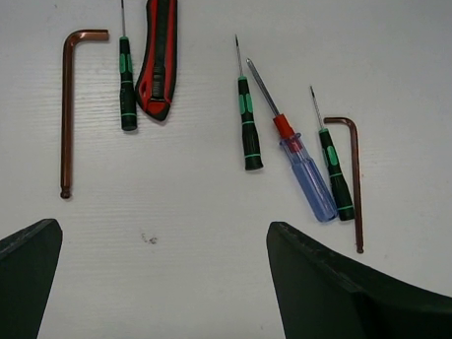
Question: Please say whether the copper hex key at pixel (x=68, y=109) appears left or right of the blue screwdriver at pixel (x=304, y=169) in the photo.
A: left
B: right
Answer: A

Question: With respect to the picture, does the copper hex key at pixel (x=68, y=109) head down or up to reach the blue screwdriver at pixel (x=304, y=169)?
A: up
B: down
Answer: B

